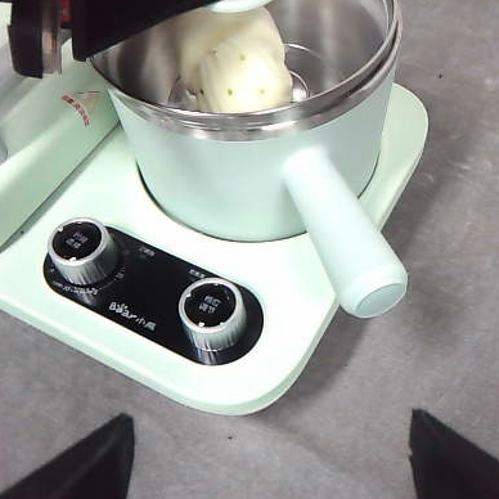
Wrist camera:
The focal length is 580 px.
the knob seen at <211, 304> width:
3cm
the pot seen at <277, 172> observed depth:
29cm
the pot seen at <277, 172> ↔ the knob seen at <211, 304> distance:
7cm
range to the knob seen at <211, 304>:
29cm
